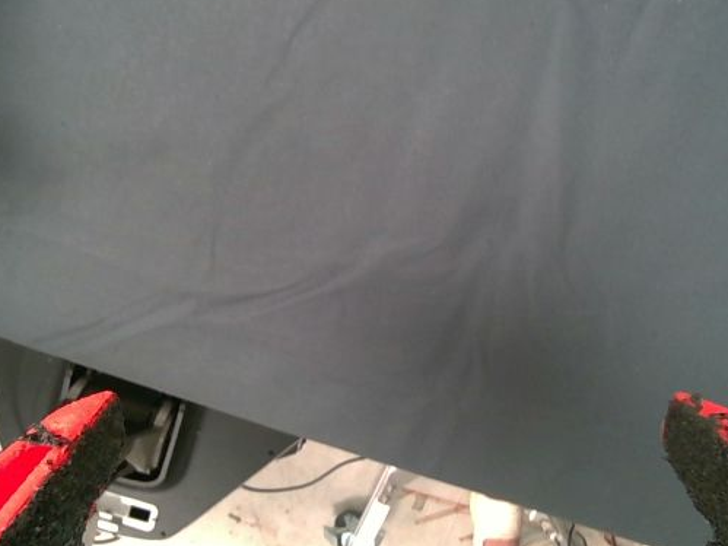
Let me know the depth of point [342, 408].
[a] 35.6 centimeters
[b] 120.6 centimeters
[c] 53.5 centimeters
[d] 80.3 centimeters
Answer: a
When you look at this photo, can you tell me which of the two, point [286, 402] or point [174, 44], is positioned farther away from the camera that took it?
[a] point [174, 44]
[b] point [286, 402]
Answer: b
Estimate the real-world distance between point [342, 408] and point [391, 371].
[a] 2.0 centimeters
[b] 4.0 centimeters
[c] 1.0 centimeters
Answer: b
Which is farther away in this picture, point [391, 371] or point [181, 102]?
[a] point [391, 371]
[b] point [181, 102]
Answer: a
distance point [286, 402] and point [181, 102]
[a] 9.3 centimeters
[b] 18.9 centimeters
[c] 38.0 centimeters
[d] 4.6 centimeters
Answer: b
